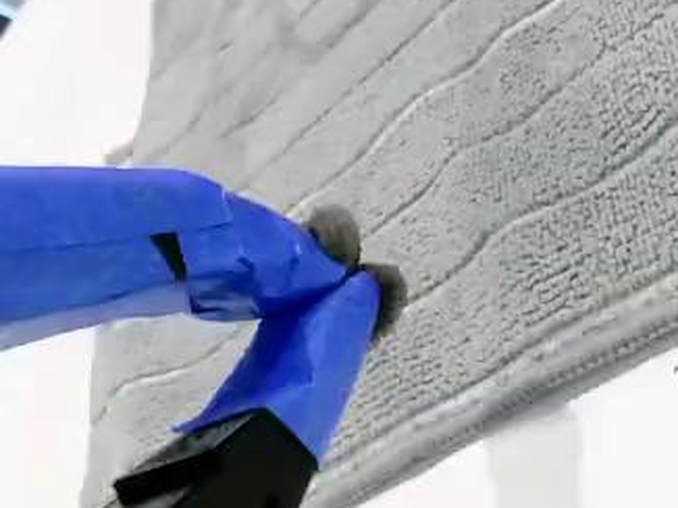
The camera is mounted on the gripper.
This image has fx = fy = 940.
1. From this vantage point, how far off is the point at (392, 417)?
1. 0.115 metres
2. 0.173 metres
2
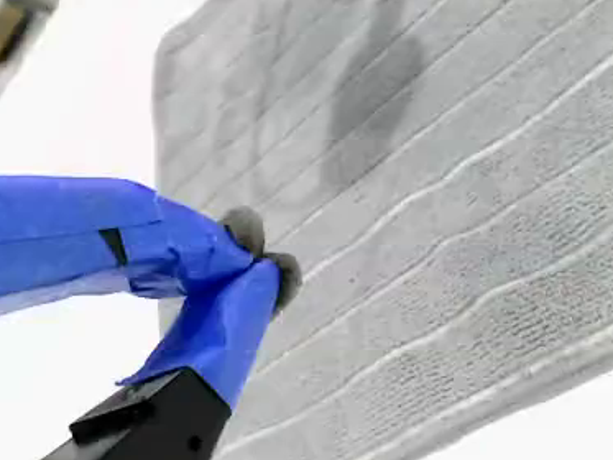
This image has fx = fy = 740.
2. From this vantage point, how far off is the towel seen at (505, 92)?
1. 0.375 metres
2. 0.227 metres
2
